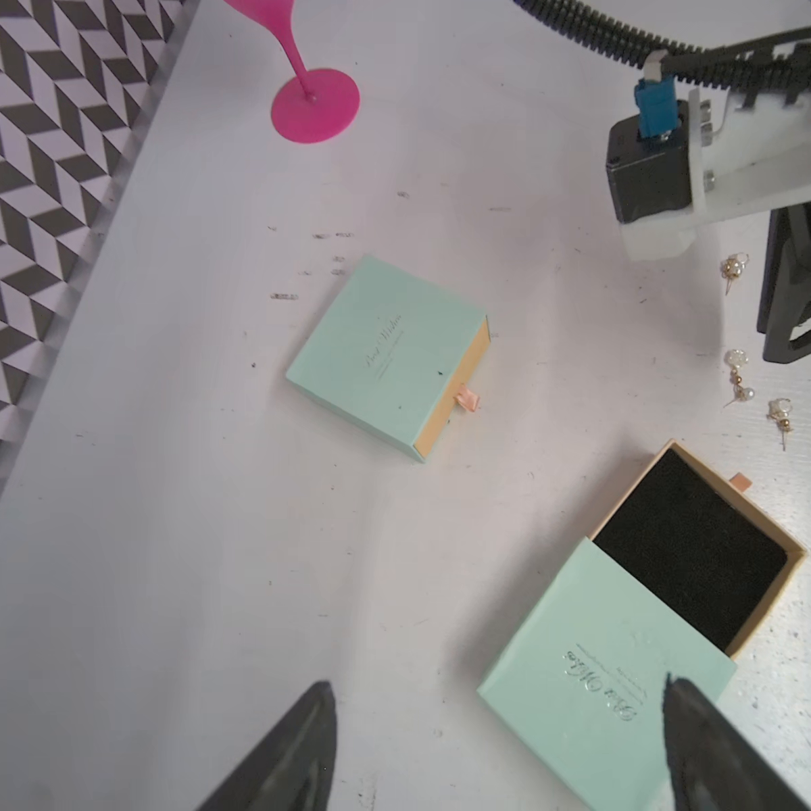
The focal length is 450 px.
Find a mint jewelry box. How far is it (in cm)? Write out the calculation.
Position in the image: (657, 601)
Endpoints: (549, 766), (742, 494)
Size in pixels = sqrt((742 - 549)**2 + (766 - 494)**2) = 334 px
Actual size ~ 16.5 cm
Depth = focal length * actual size / size in pixels = 450 * 16.5 / 334 = 22.2 cm
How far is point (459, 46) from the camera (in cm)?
39.0
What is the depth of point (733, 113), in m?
0.162
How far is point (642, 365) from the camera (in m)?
0.291
